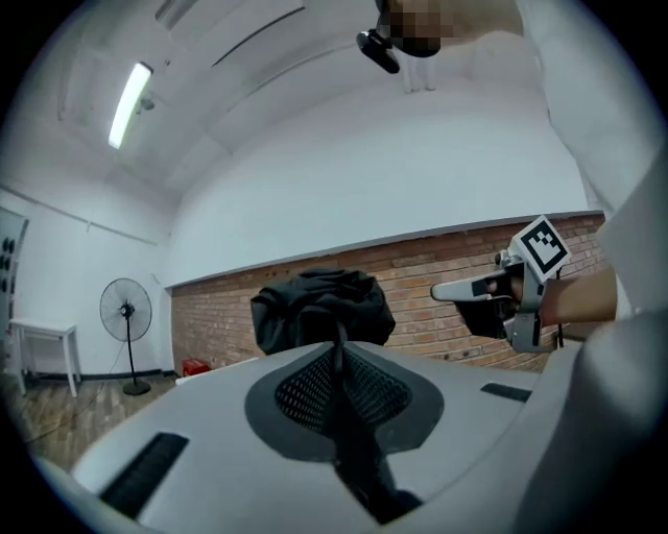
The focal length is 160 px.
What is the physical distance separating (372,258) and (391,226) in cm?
21.6

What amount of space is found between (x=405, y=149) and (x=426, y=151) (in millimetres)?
129

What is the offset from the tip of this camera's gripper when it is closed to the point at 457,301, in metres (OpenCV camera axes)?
(0.163, -0.002, 0.076)

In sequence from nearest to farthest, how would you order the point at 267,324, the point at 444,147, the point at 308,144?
the point at 267,324, the point at 444,147, the point at 308,144

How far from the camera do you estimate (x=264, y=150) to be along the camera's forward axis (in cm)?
132.6

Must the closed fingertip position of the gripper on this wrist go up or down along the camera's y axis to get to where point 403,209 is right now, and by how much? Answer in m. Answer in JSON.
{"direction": "up", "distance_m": 0.342}

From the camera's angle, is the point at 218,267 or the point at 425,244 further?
the point at 218,267

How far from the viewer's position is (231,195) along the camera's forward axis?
134.6cm

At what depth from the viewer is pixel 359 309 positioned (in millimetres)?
297

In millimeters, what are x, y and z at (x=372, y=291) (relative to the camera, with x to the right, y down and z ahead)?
(79, 56, 334)

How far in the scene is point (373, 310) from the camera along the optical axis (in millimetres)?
308

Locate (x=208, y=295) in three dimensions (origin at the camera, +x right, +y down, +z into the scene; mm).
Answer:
(-1325, 315, 1369)

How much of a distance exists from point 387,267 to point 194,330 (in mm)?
2108

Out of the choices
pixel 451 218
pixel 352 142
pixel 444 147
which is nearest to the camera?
pixel 451 218

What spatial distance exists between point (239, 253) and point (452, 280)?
4.614ft

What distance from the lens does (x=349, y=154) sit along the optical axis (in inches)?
36.66

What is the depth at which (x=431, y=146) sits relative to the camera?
74.8cm

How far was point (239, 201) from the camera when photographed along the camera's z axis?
125.5 centimetres

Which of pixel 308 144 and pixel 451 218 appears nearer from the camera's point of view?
pixel 451 218

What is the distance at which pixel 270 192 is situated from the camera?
3.656 feet

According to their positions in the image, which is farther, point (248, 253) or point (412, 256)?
point (248, 253)

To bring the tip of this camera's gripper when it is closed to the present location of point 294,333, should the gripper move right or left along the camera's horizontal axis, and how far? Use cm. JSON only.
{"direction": "left", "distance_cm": 9.3}

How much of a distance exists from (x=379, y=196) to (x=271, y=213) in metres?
0.740

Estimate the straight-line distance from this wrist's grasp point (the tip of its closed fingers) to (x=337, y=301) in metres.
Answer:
0.191

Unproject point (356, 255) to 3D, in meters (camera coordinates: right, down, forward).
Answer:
(0.123, -0.062, 0.919)

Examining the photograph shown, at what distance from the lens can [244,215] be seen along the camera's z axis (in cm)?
117.6

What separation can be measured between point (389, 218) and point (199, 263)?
5.831ft
